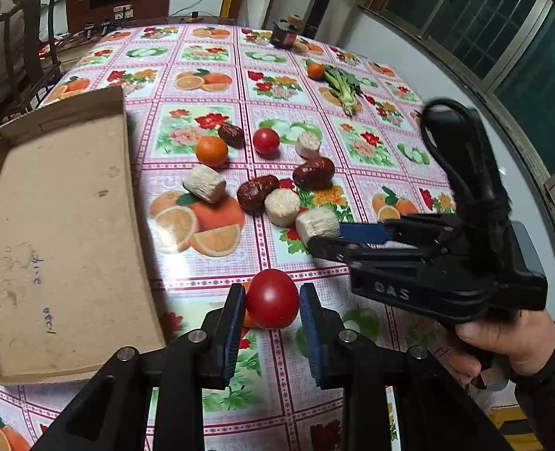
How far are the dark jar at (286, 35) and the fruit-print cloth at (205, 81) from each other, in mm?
I get 267mm.

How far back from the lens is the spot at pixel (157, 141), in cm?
It's roughly 24.0cm from the lens.

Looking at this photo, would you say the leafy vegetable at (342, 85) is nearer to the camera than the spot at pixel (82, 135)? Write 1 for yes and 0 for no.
0

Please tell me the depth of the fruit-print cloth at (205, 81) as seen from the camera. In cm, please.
Maybe 31.6cm.

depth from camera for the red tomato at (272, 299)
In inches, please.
Roughly 4.6in from the viewpoint.

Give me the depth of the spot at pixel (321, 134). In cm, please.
Roughly 31.6cm.

